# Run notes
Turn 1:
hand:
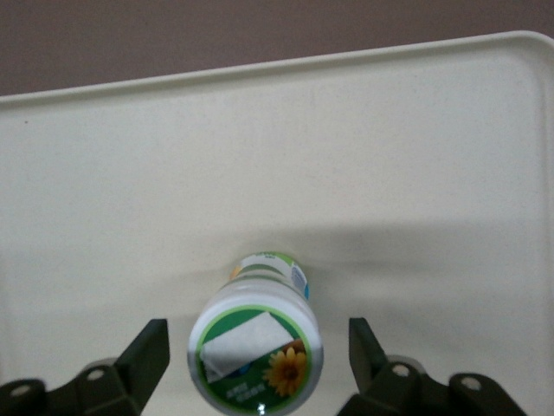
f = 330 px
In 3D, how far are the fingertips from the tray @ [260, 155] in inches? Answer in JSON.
{"answer_in": 4.0}
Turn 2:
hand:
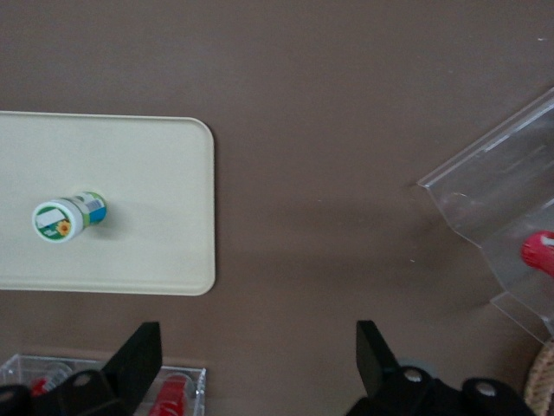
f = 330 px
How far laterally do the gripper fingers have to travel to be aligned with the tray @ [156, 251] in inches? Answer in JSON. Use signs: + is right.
{"right_in": -7.2}
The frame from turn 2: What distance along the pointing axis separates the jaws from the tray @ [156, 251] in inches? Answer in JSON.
{"answer_in": 13.8}
